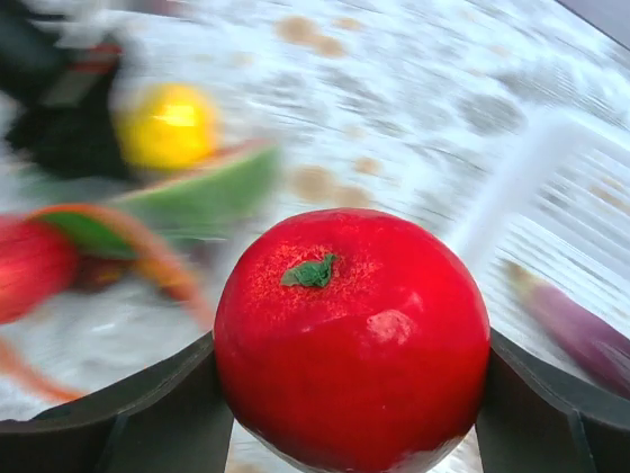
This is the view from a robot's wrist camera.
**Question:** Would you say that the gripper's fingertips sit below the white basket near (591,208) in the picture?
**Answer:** yes

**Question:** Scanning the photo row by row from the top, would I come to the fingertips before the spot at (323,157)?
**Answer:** no

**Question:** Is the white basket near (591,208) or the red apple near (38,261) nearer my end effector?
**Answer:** red apple

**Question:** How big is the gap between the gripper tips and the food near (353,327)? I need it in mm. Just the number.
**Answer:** 53

